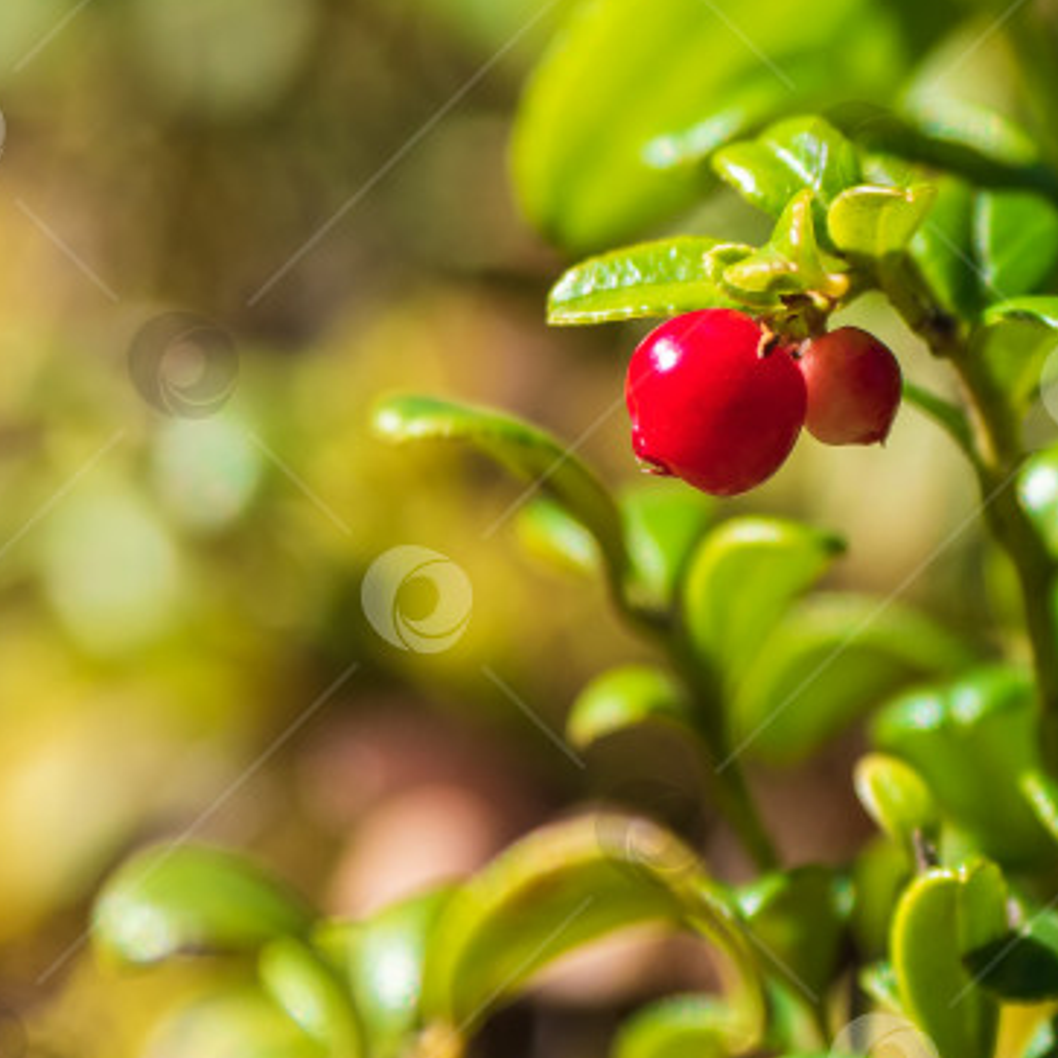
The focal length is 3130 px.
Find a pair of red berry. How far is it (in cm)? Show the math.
Location: (753, 397)
Opposite edges: (628, 409), (902, 383)
Span in pixels = √((902 - 628)² + (409 - 383)²) = 275 px
Real span ≈ 1.1 cm
Distance = focal length · real span / span in pixels = 3130 · 1.1 / 275 = 12.5 cm
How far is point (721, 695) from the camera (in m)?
0.155
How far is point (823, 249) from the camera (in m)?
0.126
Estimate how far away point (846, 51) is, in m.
0.168
